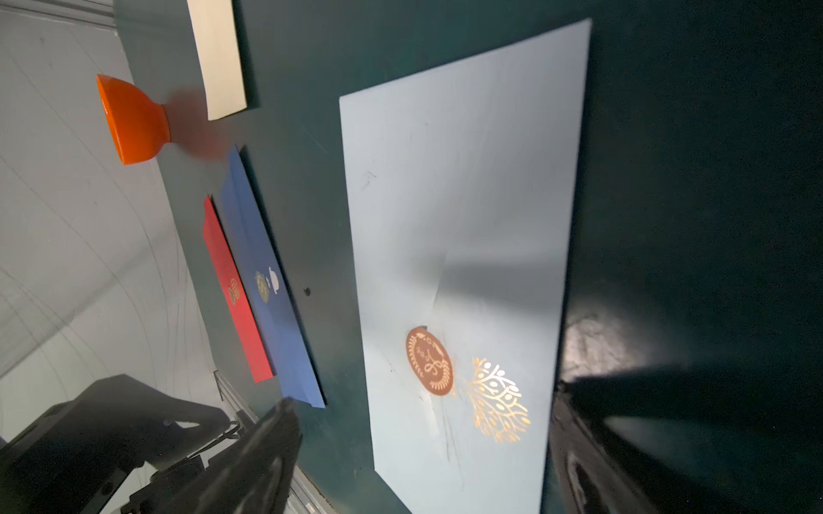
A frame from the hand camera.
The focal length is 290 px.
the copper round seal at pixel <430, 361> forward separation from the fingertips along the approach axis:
3.7 centimeters
